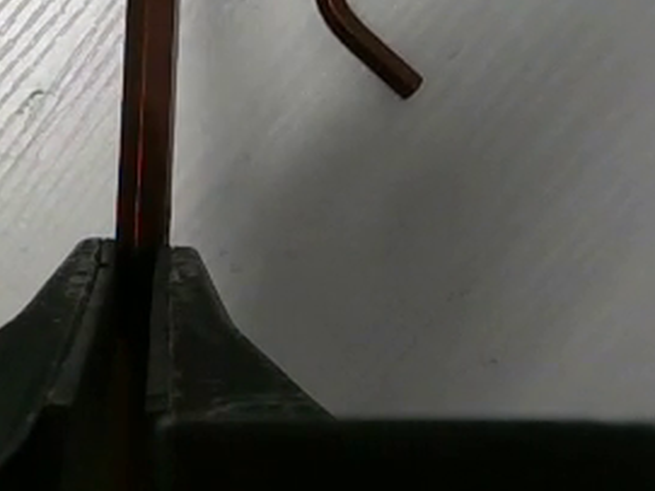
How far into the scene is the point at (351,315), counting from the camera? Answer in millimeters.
217 mm
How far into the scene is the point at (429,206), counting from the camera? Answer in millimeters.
212 mm
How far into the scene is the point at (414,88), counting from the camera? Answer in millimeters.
201 mm
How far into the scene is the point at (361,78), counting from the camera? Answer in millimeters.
204 mm
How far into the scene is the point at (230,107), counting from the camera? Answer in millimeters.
203 mm
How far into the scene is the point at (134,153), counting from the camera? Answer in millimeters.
145 mm
